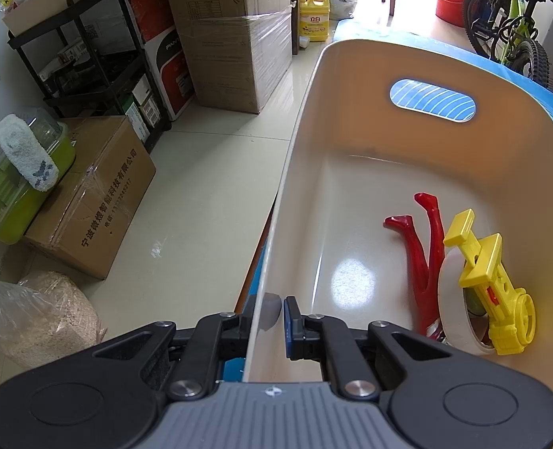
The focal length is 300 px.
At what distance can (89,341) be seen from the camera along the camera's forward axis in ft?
1.834

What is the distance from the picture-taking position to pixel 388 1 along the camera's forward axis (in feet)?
4.955

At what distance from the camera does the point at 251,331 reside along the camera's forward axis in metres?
0.091

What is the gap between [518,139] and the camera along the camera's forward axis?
0.600 ft

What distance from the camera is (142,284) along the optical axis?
2.243 feet

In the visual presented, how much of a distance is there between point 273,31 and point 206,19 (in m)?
0.242

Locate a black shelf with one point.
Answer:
(87, 64)

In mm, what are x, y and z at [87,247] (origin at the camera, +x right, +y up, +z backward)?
(-451, -52, -605)

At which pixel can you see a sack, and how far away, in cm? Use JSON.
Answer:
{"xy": [40, 317], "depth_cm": 46.9}

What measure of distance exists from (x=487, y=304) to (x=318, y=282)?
123 mm

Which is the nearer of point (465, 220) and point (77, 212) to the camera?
point (465, 220)

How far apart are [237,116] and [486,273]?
3.070ft

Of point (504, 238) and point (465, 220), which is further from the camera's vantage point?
point (504, 238)

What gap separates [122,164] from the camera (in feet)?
2.255

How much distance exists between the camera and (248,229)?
0.742 meters

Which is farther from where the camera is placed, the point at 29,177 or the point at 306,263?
the point at 29,177

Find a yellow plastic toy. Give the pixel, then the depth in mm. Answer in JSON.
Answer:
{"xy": [490, 290], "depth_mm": 150}

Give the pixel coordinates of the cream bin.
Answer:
(302, 131)

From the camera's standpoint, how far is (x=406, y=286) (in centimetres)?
20.9

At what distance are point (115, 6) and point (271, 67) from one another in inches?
21.47

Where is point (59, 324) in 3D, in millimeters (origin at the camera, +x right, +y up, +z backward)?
(-475, -216, -496)
